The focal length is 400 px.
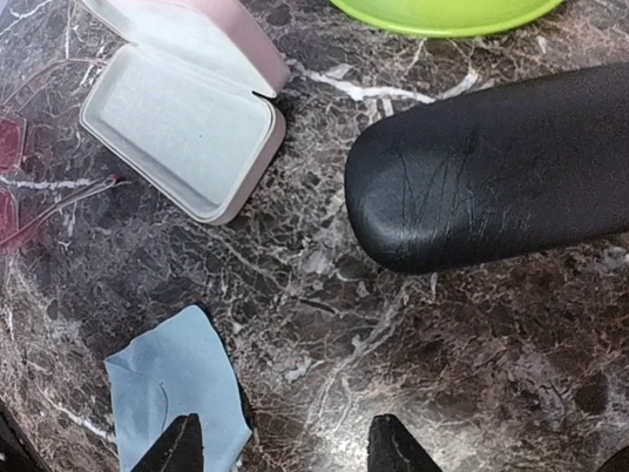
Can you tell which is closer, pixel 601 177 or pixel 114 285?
pixel 601 177

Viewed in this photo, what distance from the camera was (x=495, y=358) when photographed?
146mm

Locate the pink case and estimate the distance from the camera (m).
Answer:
(182, 125), 0.223 m

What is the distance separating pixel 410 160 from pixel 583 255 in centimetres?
8.3

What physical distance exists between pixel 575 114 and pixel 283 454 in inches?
7.38

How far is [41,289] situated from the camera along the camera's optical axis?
0.861 ft

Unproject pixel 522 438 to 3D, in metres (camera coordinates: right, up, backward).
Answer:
(0.086, -0.082, -0.136)

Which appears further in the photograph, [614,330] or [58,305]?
[58,305]

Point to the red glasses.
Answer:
(6, 179)

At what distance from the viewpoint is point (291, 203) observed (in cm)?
19.1

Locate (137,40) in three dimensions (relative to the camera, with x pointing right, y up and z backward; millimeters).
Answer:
(-118, 133, -232)

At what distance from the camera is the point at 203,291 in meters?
0.20

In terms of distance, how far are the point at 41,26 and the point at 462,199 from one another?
49.1cm

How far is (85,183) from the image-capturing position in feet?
0.84

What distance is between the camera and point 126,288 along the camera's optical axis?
8.84 inches

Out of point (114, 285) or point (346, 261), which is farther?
point (114, 285)

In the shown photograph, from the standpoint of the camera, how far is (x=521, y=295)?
0.15 meters

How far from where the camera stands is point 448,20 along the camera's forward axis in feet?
0.53

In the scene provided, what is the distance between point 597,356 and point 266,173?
173 mm
